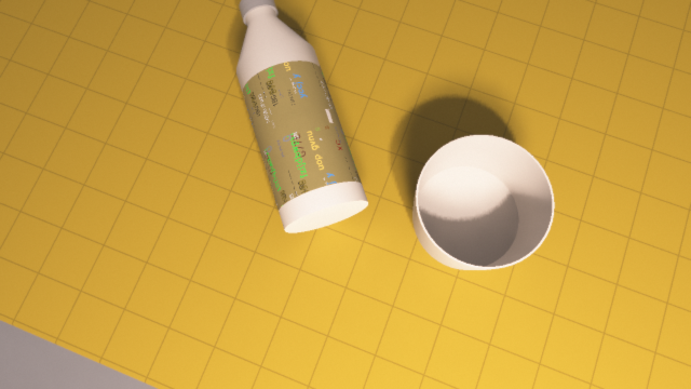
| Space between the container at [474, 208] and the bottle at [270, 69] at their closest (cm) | 3 |
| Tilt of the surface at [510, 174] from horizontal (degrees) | 85 |
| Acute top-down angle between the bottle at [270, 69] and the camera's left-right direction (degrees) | 72 |
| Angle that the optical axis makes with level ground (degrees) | 77 |
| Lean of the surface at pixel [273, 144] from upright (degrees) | 52 |
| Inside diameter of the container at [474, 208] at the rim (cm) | 9 |
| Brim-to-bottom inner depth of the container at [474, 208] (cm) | 6 |
